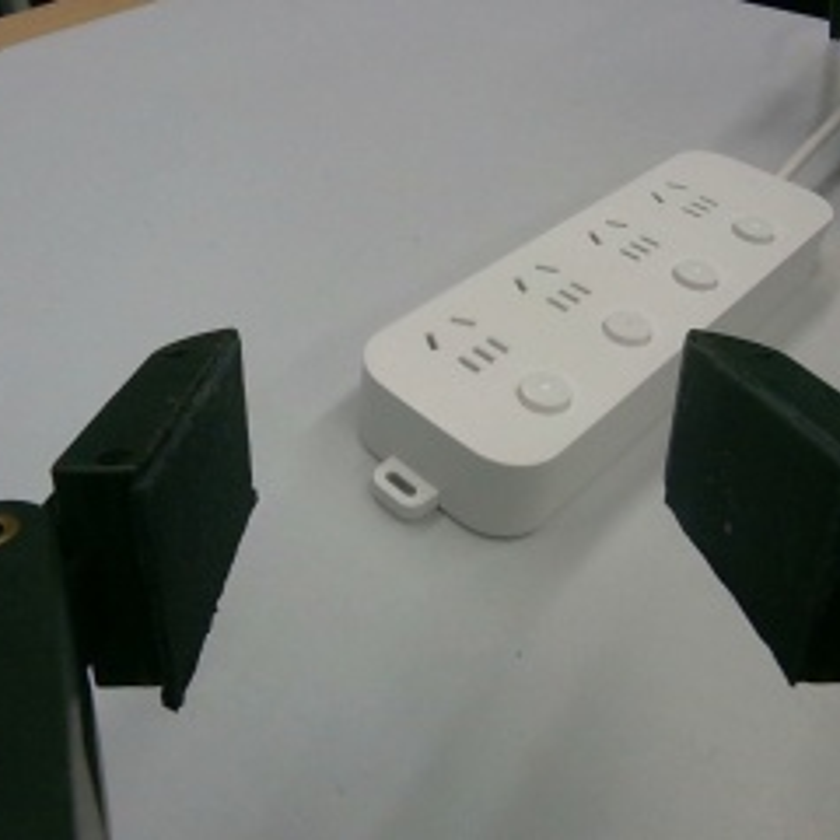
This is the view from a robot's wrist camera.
The real-world width of the power strip located at column 519, row 376 is close to 7.3 cm.
